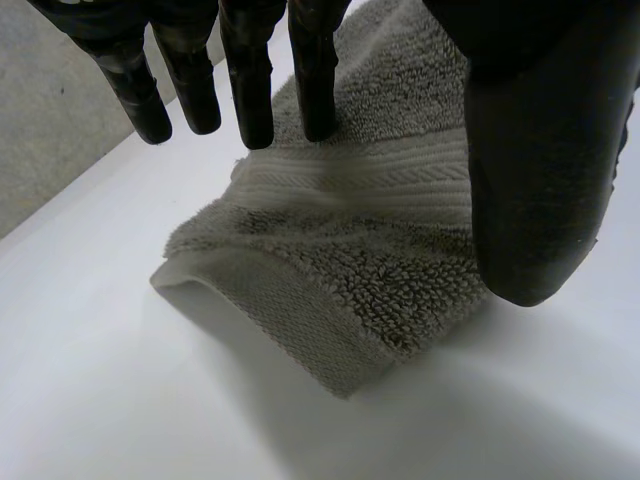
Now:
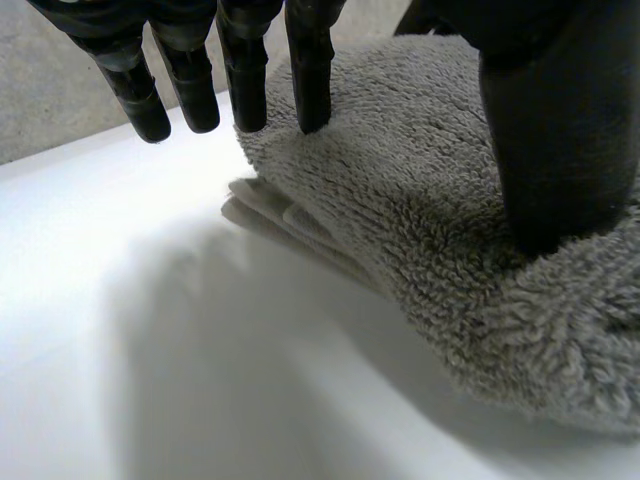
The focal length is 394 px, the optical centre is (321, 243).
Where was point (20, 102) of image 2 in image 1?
[96, 97]
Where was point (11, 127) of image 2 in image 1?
[96, 123]
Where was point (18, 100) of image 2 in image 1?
[94, 96]
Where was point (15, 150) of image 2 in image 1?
[105, 143]
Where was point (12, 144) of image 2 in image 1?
[101, 138]
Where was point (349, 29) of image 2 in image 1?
out of view
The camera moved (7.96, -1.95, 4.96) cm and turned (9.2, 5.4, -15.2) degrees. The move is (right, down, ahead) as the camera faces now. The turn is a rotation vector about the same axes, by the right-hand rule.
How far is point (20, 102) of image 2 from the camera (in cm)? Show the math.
Match in image 1: (96, 97)
Lens distortion: small
With the camera's turn undone = (96, 97) rotated by (-9.2, -5.4, 15.2) degrees = (98, 102)
Shift in x = 98 - 20 = 78 px
Pixels from centre = 98 - 321 = -223 px
Depth = (focal length * move right - pixels from centre * move ahead) / shift = (394 * 7.96 - (-223) * 4.96) / 78 = (3136.24 - (-1106.08)) / 78 = 4242.32 / 78 = 54.4 cm
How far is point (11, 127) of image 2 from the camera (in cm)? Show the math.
Match in image 1: (96, 123)
Lens distortion: small
With the camera's turn undone = (96, 123) rotated by (-9.2, -5.4, 15.2) degrees = (89, 125)
Shift in x = 89 - 11 = 78 px
Pixels from centre = 89 - 321 = -232 px
Depth = (focal length * move right - pixels from centre * move ahead) / shift = (394 * 7.96 - (-232) * 4.96) / 78 = (3136.24 - (-1150.72)) / 78 = 4286.96 / 78 = 55.0 cm
